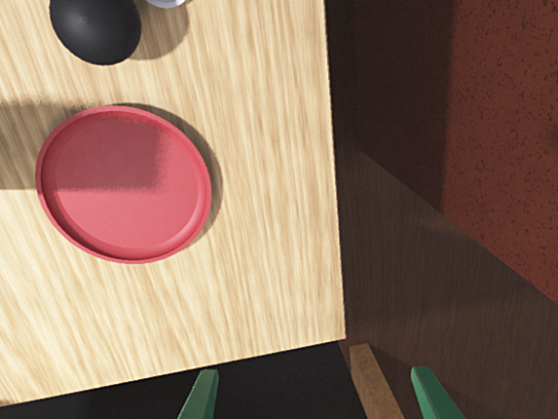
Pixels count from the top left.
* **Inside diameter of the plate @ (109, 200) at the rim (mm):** 158 mm
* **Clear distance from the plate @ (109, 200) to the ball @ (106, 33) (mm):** 37 mm
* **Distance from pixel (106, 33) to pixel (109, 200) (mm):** 170 mm
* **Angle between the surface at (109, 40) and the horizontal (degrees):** 36°
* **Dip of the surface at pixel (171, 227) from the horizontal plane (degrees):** 0°
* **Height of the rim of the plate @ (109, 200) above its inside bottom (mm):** 11 mm
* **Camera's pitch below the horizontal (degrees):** 67°
